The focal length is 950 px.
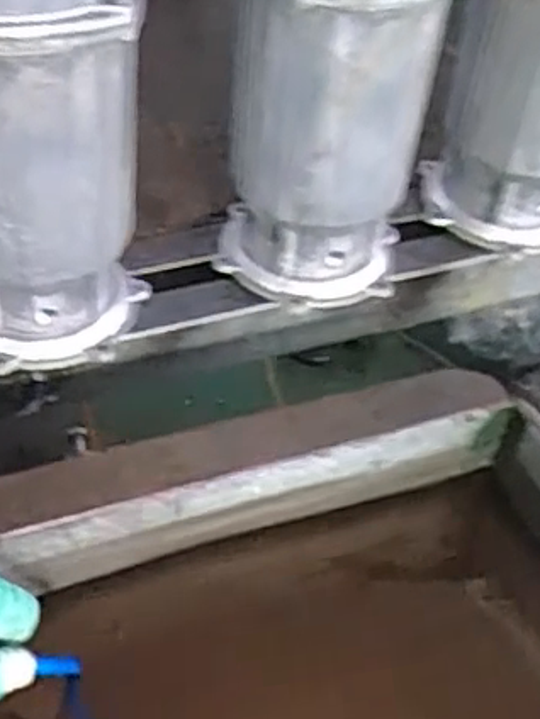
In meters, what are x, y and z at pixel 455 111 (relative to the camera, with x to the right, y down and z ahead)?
(0.141, -0.189, 0.729)

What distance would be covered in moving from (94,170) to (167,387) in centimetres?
21.3

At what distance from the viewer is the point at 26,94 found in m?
0.474

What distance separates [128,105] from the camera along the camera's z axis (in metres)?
0.511

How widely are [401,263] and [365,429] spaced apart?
0.170 m

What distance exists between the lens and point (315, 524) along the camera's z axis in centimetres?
65.2

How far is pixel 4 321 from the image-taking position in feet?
1.997

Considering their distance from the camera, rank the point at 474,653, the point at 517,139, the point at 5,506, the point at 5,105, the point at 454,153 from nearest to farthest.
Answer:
the point at 5,105
the point at 5,506
the point at 474,653
the point at 517,139
the point at 454,153

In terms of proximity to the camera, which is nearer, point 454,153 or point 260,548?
point 260,548

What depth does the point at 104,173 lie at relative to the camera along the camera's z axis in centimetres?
52.6

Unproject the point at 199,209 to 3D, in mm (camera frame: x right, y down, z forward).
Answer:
(-56, -118, 742)

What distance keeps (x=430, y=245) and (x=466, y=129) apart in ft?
0.295

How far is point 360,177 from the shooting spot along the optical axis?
23.62 inches

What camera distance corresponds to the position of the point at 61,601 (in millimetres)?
597

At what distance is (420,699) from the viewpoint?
0.586 meters

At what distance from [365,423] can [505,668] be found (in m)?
0.170

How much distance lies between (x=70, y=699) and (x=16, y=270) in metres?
0.266

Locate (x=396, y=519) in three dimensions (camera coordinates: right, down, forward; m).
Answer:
(0.090, 0.114, 0.685)

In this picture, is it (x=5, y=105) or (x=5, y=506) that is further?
(x=5, y=506)

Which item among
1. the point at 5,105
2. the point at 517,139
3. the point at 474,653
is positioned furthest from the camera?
the point at 517,139

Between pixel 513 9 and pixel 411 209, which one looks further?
pixel 411 209

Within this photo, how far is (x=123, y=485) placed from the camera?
55.8 centimetres

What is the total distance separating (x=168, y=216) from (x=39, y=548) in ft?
0.958
